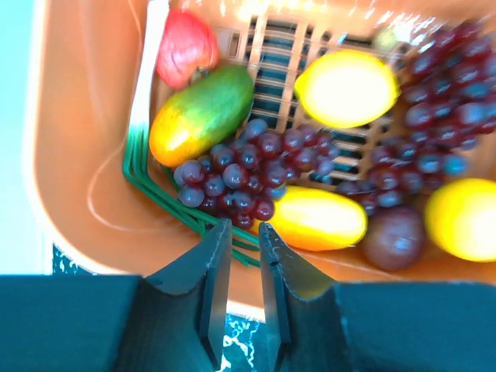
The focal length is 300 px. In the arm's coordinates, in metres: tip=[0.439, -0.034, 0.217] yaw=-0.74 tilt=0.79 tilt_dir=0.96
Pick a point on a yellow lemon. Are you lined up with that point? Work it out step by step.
Yellow lemon: pixel (460, 209)
Going straight down, the gripper lands at: (262, 200)
Gap right in the picture ≈ 0.154 m
Gap up in the picture ≈ -0.002 m
Picture right, in the arm's axes = (cos(yaw), sin(yaw)) = (cos(-0.74), sin(-0.74)) = (0.738, -0.674)
Picture up, in the arm's axes = (-sin(yaw), cos(yaw)) = (0.674, 0.738)
Move = gap right · picture right + gap up · picture up = 0.154 · (0.738, -0.674) + (-0.002) · (0.674, 0.738) = (0.112, -0.105) m
New position = tip + move = (0.439, -0.034) + (0.112, -0.105) = (0.551, -0.139) m
Length of the move = √(0.112² + (-0.105)²) = 0.154 m
Lined up (within 0.02 m)? 0.154 ≥ 0.02, so no
